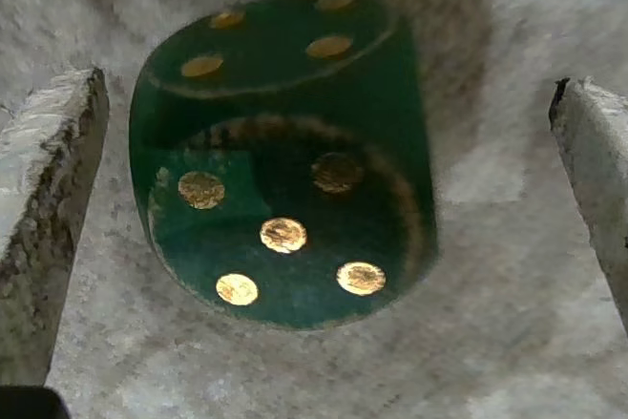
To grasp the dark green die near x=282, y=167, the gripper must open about 5 centimetres.
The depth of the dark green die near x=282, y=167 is 10 centimetres.
